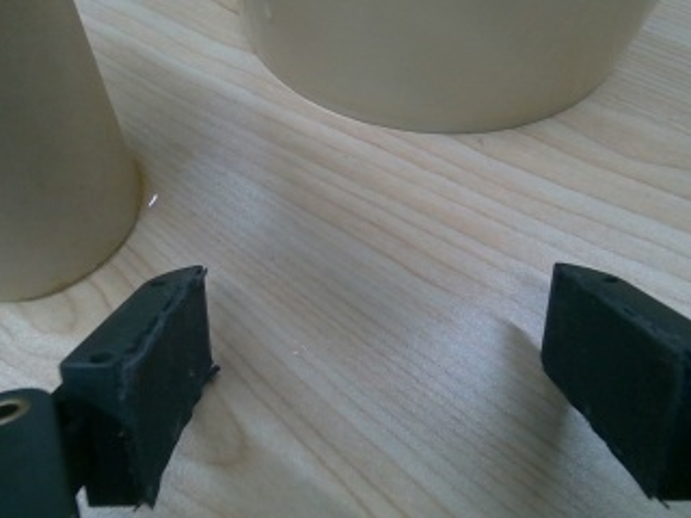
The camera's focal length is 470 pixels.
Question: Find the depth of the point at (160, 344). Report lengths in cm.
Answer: Approximately 6.7 centimetres.

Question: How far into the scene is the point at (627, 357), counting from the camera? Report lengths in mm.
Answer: About 69 millimetres from the camera.

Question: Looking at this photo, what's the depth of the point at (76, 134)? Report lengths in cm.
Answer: Maybe 9.1 centimetres.

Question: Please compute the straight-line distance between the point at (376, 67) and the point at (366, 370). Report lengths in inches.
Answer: 3.0 inches

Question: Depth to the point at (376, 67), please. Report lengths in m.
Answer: 0.122 metres, roughly.

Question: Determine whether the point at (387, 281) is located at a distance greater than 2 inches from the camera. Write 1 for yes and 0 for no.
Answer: 1

